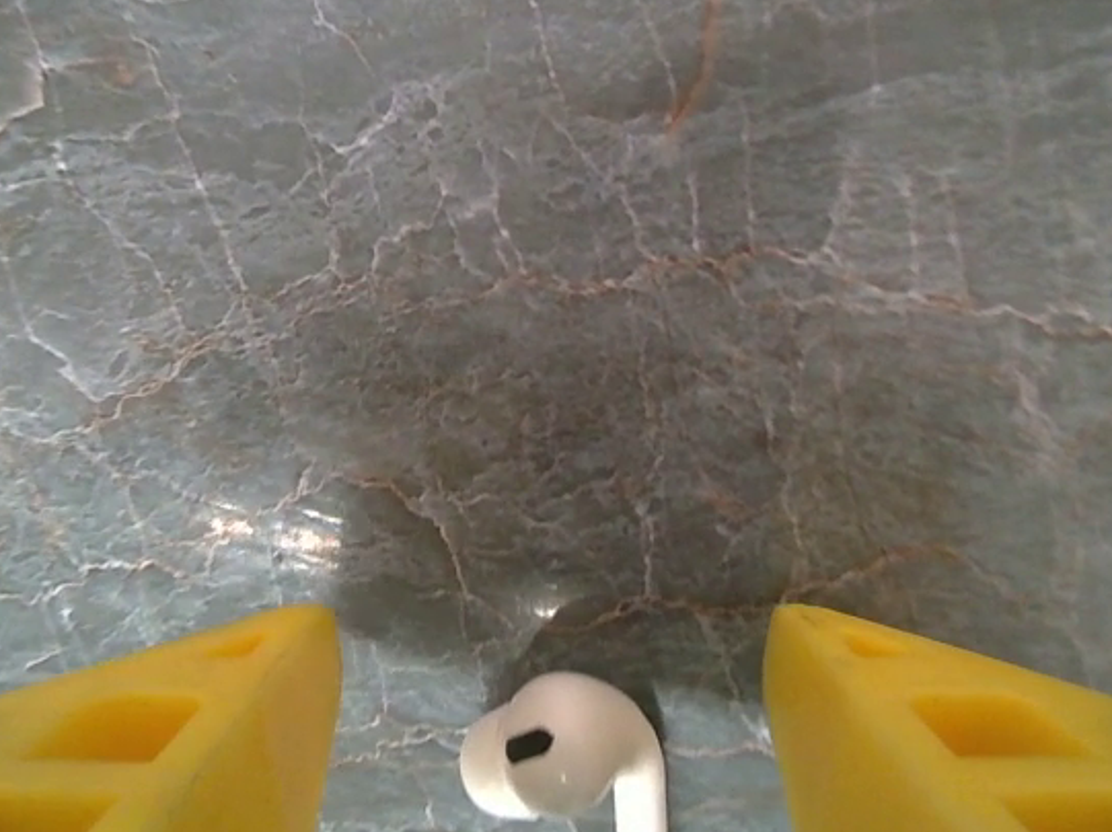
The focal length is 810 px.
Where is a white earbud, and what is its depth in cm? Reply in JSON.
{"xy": [547, 754], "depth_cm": 8.8}
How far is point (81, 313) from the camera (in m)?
0.10
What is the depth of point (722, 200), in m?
0.09
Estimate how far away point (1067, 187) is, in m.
0.08
